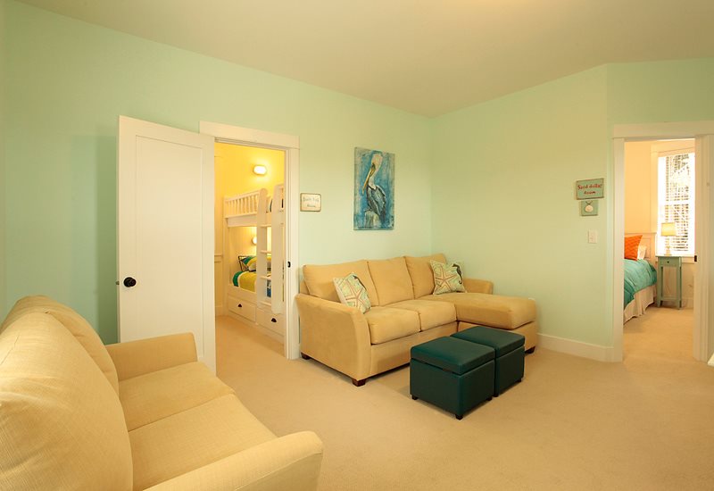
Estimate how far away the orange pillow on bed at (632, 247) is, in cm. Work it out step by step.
Edge pixels: (634, 234), (629, 259)
Real span ~ 41.7 cm
Apparent span = sqrt((634 - 629)**2 + (259 - 234)**2) = 25 px
Focal length ~ 350 px
Depth = focal length * real span / apparent span = 350 * 41.7 / 25 = 583.8 cm
